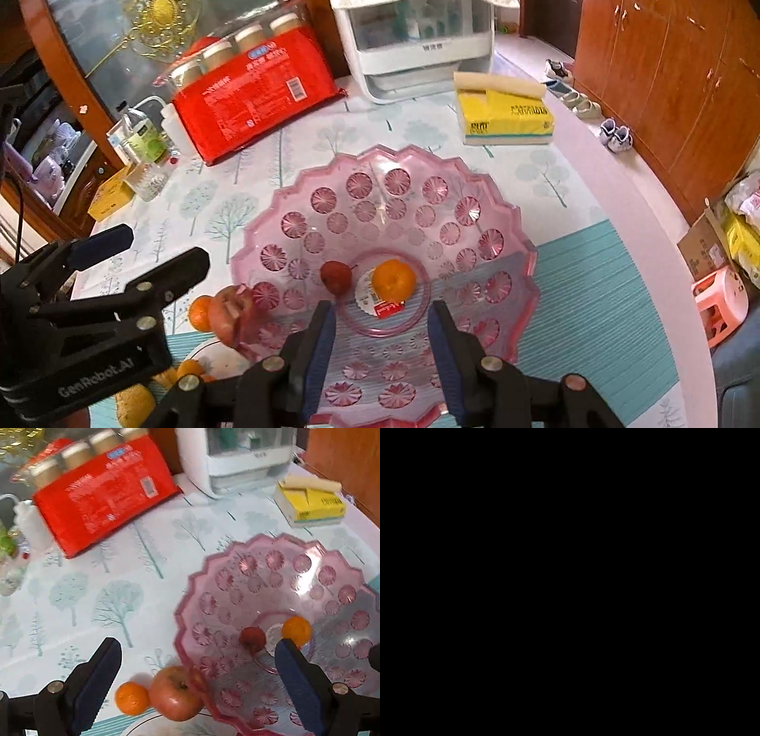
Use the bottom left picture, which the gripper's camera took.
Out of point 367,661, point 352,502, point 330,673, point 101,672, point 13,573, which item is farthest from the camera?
point 352,502

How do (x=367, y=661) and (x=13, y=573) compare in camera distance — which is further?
(x=13, y=573)

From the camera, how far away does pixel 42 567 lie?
432 mm

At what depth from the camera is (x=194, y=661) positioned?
23.0 cm

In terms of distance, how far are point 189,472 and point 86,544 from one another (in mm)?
286

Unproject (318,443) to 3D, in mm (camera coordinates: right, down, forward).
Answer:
(1177, -1285, 1567)

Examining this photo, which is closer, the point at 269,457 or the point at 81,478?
the point at 81,478

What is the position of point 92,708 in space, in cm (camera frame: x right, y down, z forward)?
(-4.0, 5.1, 7.6)

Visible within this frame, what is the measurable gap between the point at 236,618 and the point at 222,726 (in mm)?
147

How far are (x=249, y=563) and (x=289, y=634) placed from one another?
0.384 ft

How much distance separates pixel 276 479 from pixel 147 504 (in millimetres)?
325

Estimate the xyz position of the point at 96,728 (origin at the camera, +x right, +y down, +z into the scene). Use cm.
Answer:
(-12.8, 19.8, 24.3)

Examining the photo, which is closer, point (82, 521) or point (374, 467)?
point (82, 521)

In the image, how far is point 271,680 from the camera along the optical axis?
255 mm

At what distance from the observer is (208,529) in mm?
435

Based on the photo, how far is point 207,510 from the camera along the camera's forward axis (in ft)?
1.54

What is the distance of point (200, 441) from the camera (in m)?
0.37

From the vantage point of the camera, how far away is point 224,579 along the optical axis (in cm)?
30.9

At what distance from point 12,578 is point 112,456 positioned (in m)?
0.35

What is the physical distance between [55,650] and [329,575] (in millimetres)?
446

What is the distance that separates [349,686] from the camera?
0.20 m

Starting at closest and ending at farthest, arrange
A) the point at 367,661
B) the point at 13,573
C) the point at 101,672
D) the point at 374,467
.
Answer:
the point at 101,672 → the point at 367,661 → the point at 13,573 → the point at 374,467

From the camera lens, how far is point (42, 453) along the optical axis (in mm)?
333
